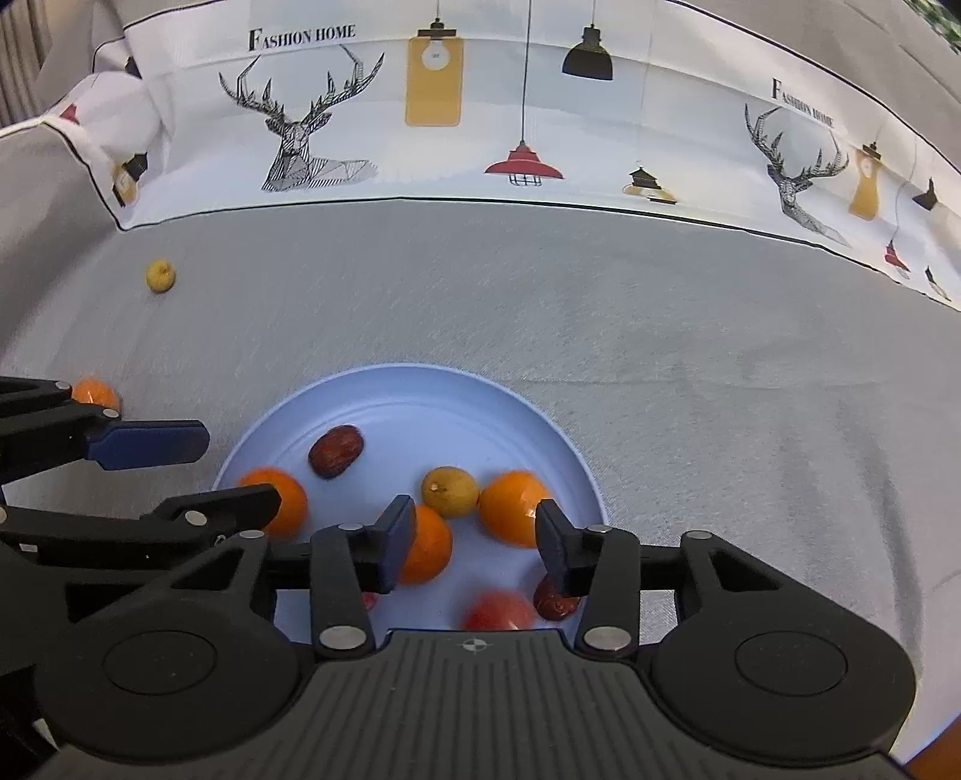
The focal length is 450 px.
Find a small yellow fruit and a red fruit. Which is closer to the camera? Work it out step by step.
Small yellow fruit: at (448, 488), depth ≈ 21.4 cm
Red fruit: at (498, 610), depth ≈ 18.5 cm
Comparison: 18.5 < 21.4
Closer: red fruit
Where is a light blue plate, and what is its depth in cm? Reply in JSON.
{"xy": [421, 418], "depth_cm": 25.6}
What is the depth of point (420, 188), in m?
0.404
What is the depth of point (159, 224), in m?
0.370
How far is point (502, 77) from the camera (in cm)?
40.0
